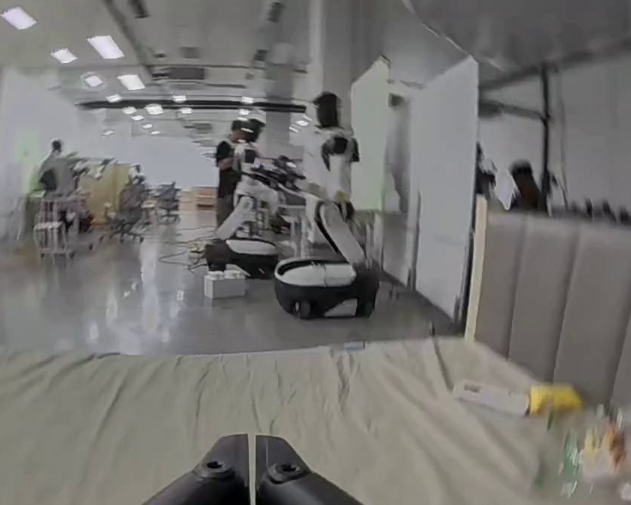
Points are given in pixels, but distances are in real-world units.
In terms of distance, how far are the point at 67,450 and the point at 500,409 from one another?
0.74 metres

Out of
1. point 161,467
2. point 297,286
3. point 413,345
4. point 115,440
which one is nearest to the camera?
point 161,467

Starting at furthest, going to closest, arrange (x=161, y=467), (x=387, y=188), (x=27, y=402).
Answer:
(x=387, y=188)
(x=27, y=402)
(x=161, y=467)

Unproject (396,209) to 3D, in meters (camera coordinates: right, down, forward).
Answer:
(0.749, -0.392, 3.859)

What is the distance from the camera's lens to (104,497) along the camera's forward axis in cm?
44.4

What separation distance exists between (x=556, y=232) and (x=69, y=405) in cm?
101.2

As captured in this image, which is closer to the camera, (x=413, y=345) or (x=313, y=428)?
(x=313, y=428)

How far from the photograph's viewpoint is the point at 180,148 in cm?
614.6

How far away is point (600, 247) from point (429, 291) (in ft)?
8.34

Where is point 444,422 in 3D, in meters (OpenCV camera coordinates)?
(0.228, 0.288, 0.676)

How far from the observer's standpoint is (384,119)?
3.99 m

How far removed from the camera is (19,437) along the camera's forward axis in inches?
20.98

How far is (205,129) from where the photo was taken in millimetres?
6201

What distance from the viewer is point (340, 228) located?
3025mm

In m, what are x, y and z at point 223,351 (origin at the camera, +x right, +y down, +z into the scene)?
(-0.526, 0.574, 2.384)

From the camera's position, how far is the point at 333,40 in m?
4.81

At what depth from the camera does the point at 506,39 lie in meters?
1.02

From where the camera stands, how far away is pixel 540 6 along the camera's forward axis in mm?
902

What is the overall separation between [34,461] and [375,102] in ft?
12.85

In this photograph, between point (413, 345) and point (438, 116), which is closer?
point (413, 345)

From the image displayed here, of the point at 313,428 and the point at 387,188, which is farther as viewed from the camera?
the point at 387,188

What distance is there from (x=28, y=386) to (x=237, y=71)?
20.468 ft

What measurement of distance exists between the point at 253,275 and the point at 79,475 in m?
3.59
